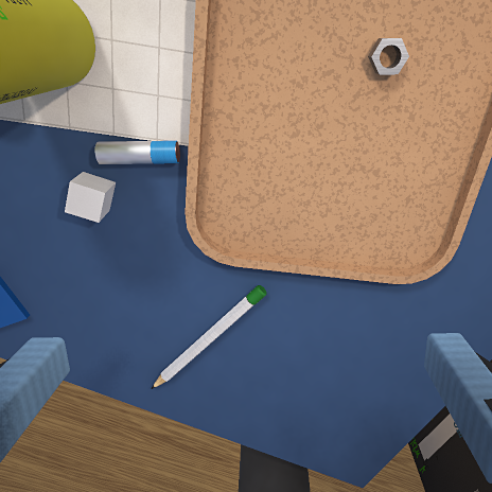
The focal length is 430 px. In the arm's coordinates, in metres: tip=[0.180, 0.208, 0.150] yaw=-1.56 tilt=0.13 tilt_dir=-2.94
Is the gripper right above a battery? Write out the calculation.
Battery: pixel (137, 152)
Going straight down, the gripper lands at: (259, 135)
Gap right in the image: about -0.076 m
Gap up in the image: about -0.007 m
Image right, in the arm's axes = (cos(yaw), sin(yaw)) = (cos(-1.56), sin(-1.56)) = (0.011, -1.000)
Image up, in the arm's axes = (-sin(yaw), cos(yaw)) = (1.000, 0.011)
Move = gap right * image right + gap up * image up = -0.076 * (0.011, -1.000) + (-0.007) * (1.000, 0.011) = (-0.008, 0.076) m
Goal = tip + move = (0.180, 0.208) + (-0.008, 0.076) = (0.172, 0.284) m
Length of the move = sqrt((-0.008)^2 + 0.076^2) = 0.076 m
Lined up (within 0.02 m)? 0.076 >= 0.02, so no
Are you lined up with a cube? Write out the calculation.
Cube: pixel (89, 196)
Going straight down, the gripper lands at: (259, 135)
Gap right in the image: about -0.108 m
Gap up in the image: about -0.033 m
Image right, in the arm's axes = (cos(yaw), sin(yaw)) = (cos(-1.56), sin(-1.56)) = (0.011, -1.000)
Image up, in the arm's axes = (-sin(yaw), cos(yaw)) = (1.000, 0.011)
Move = gap right * image right + gap up * image up = -0.108 * (0.011, -1.000) + (-0.033) * (1.000, 0.011) = (-0.034, 0.108) m
Goal = tip + move = (0.180, 0.208) + (-0.034, 0.108) = (0.146, 0.316) m
Length of the move = sqrt((-0.034)^2 + 0.108^2) = 0.113 m
Lined up (within 0.02 m)? 0.113 >= 0.02, so no
